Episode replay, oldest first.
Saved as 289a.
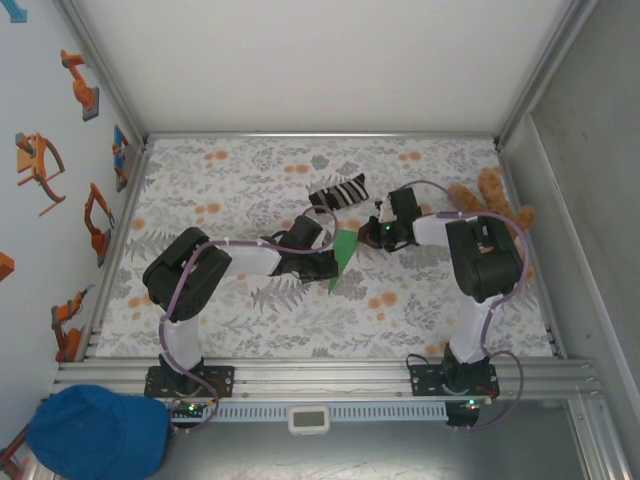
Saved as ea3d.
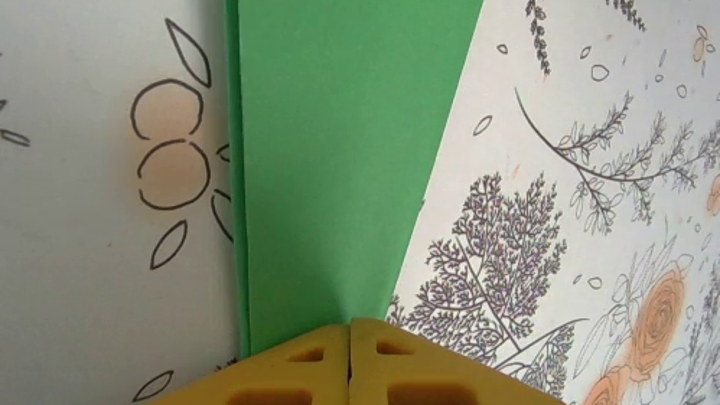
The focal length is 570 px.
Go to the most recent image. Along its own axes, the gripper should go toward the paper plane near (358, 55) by 1 mm to the right and 48 mm up.
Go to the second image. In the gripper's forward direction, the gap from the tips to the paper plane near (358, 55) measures 8 mm.
